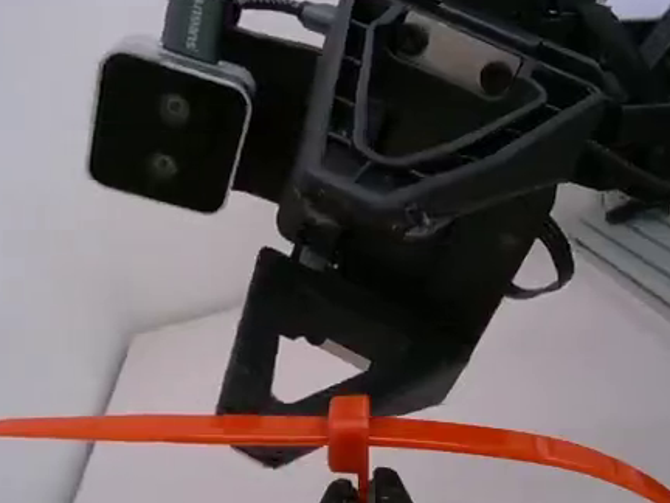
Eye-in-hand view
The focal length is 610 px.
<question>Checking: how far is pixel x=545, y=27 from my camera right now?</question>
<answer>Depth: 21.3cm.</answer>
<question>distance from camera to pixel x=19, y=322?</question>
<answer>65.0cm or so.</answer>
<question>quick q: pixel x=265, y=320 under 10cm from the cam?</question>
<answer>no</answer>
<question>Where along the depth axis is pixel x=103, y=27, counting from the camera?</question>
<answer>It's 79.3cm away.</answer>
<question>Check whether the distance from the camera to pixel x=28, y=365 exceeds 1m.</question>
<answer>no</answer>
